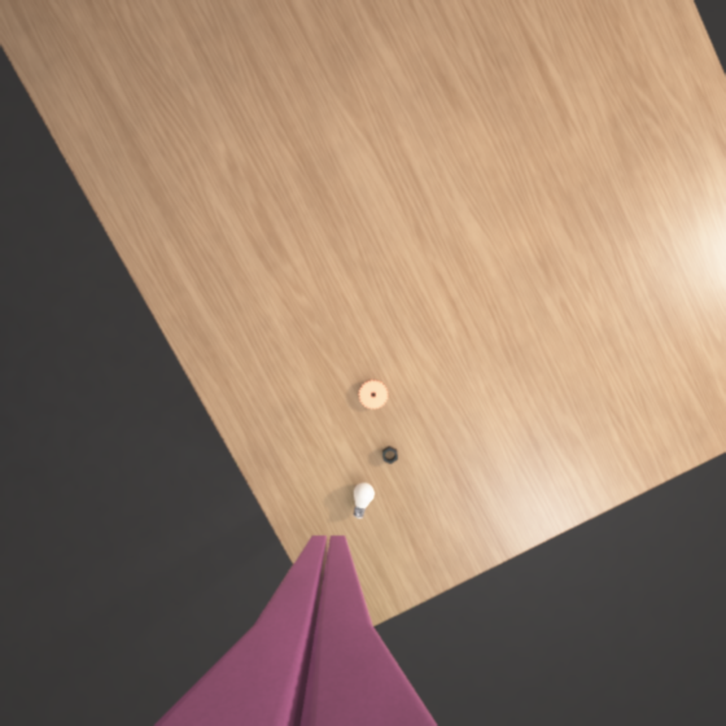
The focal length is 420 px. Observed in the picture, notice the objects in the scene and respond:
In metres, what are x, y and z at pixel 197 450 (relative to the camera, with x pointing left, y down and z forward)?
(0.564, 0.299, 1.416)

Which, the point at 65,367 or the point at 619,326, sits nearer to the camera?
the point at 619,326

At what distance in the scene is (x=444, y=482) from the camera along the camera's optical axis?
1.486 ft

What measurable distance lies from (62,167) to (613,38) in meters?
1.557

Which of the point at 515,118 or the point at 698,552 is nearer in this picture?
the point at 515,118

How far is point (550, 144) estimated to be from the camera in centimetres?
42.4

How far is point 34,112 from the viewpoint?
1.322m

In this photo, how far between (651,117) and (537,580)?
58.46 inches

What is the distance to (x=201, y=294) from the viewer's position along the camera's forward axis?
435 millimetres

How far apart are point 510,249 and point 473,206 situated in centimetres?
5.8

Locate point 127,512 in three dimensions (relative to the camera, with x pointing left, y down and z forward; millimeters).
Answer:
(812, 517, 1433)

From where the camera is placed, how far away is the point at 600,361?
17.43 inches

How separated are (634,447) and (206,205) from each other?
52.3cm

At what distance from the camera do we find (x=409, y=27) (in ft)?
1.359

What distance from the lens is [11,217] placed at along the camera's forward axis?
4.426 feet

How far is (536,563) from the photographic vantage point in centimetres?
145.4
